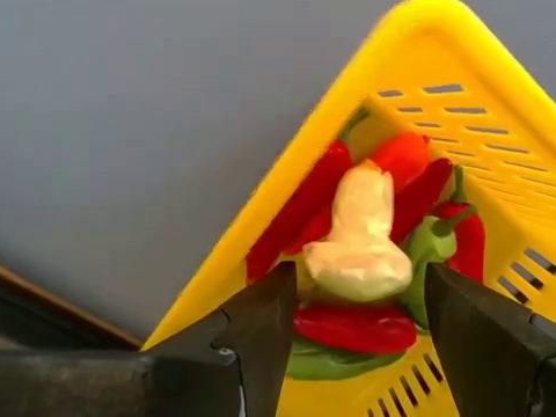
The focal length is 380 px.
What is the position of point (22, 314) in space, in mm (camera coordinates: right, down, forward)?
(-98, 41, 154)

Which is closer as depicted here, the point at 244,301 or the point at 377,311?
the point at 244,301

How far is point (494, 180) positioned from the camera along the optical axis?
0.374ft

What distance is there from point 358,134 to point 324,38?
3.2 centimetres

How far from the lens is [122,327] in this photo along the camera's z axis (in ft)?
0.561

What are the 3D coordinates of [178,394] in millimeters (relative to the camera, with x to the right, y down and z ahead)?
(-11, 22, 44)

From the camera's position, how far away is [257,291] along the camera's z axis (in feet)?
0.274

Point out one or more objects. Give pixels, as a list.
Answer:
- yellow basket (497, 151)

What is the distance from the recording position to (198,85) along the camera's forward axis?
122 mm

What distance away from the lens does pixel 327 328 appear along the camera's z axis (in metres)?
0.111

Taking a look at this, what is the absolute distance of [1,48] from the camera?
0.118 meters

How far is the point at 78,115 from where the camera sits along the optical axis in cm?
12.7

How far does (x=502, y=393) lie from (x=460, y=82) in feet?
0.185

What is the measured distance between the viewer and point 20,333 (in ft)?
0.509

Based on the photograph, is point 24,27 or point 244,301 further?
point 24,27

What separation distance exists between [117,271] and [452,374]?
0.130m

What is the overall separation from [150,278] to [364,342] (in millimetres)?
92

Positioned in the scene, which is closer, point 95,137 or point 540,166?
point 540,166
